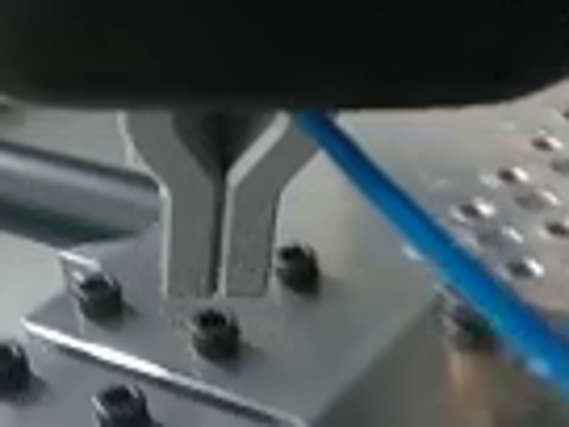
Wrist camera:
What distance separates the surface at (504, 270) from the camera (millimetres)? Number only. 272
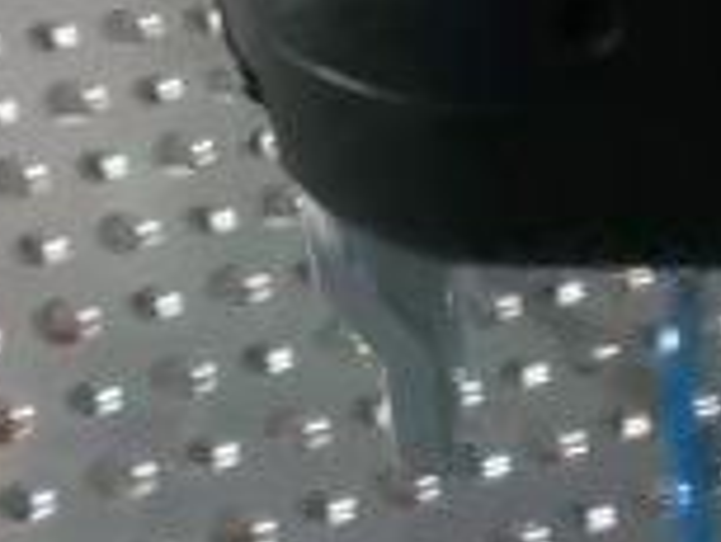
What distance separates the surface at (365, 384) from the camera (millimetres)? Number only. 244
